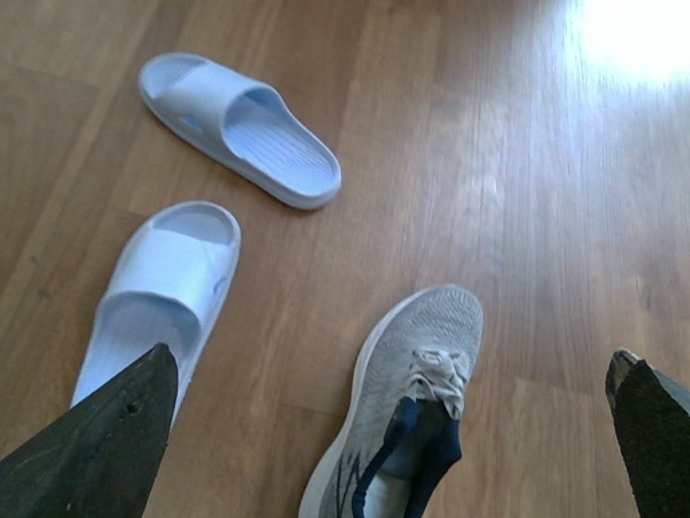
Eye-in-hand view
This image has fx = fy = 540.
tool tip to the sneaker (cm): 30
